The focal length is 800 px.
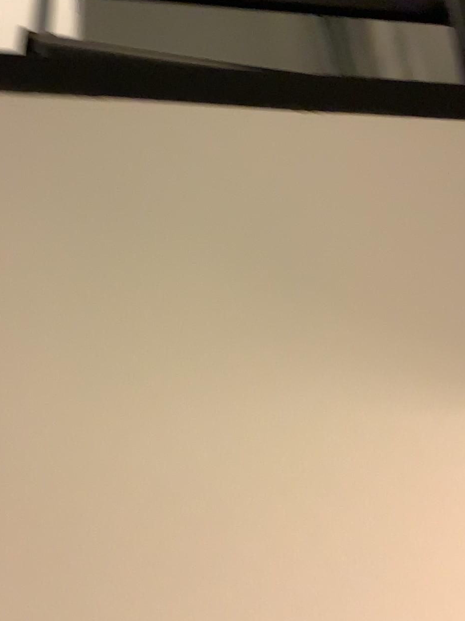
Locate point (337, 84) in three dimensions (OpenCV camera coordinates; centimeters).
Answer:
(11, -24, 87)

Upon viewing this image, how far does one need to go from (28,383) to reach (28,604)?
6.6 inches

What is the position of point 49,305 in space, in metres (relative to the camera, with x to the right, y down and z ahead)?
(-0.16, 0.00, 0.68)

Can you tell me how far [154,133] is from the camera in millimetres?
770

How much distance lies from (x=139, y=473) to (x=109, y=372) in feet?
0.29

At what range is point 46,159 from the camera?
0.74 metres

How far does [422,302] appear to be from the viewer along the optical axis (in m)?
0.76

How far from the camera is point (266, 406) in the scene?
2.25ft

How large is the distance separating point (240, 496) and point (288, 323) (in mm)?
160

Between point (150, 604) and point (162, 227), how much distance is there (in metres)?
0.32

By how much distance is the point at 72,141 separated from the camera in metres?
0.75

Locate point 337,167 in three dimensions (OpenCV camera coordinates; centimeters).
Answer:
(11, -14, 81)

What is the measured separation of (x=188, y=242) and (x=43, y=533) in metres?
0.28

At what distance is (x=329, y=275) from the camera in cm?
75

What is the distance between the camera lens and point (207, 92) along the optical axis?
82 centimetres

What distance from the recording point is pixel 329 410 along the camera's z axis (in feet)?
2.29

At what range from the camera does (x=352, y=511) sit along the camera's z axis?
66 cm
